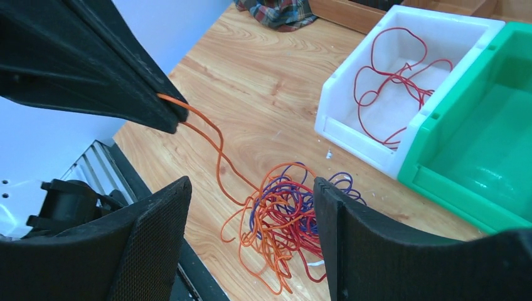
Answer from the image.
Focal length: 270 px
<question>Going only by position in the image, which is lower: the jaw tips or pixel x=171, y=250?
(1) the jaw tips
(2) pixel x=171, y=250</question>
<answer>2</answer>
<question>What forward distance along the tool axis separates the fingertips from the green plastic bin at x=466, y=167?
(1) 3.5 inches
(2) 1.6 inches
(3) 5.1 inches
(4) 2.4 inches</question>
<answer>1</answer>
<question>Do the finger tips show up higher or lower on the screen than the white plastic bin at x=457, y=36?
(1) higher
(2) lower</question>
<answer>2</answer>
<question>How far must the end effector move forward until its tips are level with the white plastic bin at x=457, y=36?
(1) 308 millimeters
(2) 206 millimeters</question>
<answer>2</answer>
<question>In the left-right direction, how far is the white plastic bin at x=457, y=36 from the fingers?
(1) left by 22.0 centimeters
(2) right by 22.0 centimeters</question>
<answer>2</answer>
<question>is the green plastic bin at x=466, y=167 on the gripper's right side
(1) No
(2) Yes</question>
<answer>2</answer>
